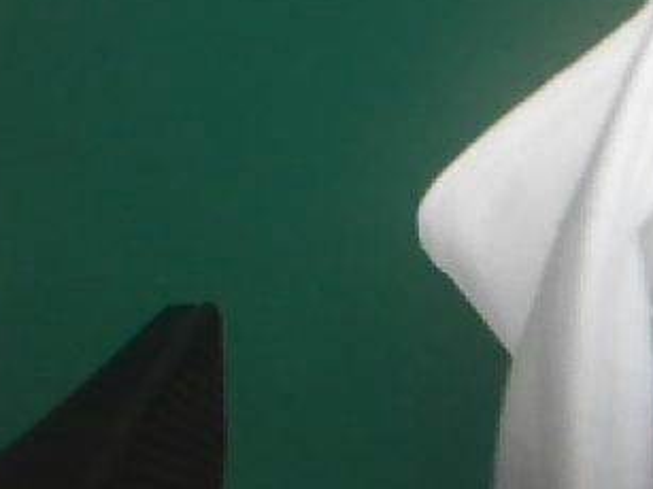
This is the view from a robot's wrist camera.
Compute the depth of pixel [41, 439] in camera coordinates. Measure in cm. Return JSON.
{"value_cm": 9.3}
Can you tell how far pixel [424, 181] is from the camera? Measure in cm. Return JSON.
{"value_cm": 24.0}
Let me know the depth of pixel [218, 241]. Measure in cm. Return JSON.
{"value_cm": 28.5}
